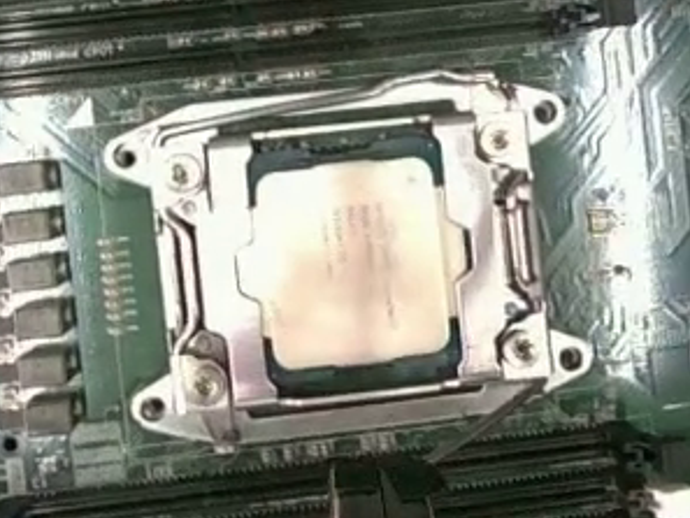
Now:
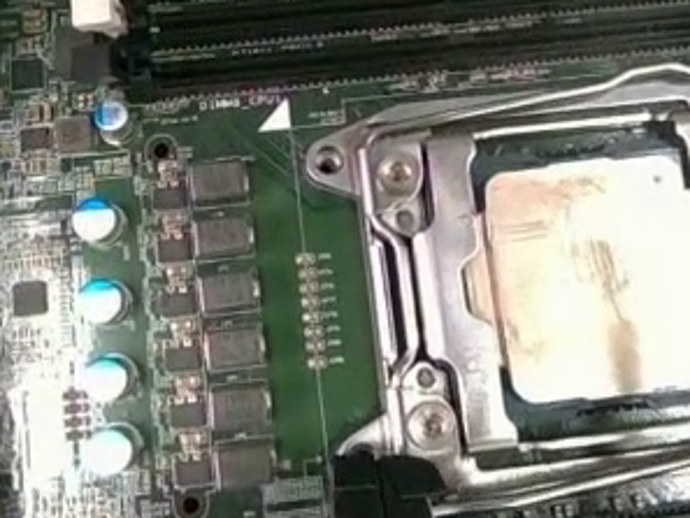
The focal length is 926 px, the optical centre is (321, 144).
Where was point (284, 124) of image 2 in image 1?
[87, 121]
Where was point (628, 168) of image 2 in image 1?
[387, 169]
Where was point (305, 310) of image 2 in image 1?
[105, 285]
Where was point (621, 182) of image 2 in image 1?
[379, 181]
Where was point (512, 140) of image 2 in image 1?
[288, 139]
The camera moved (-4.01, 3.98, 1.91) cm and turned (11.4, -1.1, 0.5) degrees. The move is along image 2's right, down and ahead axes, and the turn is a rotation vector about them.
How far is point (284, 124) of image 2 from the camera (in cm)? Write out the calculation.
In image 1: (87, 121)
Lens distortion: small
Without the rotation = (87, 121) rotated by (-11.4, 1.1, -0.5) degrees = (103, 309)
Disparity in y = 309 - 124 = 185 px
Pixels from centre = 309 - 144 = 165 px
Depth = (focal length * move down - pixels from centre * move ahead) / disparity = (926 * 3.98 - 165 * 1.91) / 185 = (3685.48 - 315.15) / 185 = 3370.33 / 185 = 18.2 cm
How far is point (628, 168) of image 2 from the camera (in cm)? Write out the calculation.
In image 1: (387, 169)
Lens distortion: small
Without the rotation = (387, 169) rotated by (-11.4, 1.1, -0.5) degrees = (408, 356)
Disparity in x = 408 - 628 = -220 px
Pixels from centre = 408 - 321 = 87 px
Depth = (focal length * move right - pixels from centre * move ahead) / disparity = (926 * (-4.01) - 87 * 1.91) / (-220) = (-3713.26 - 166.17) / (-220) = -3879.43 / (-220) = 17.6 cm
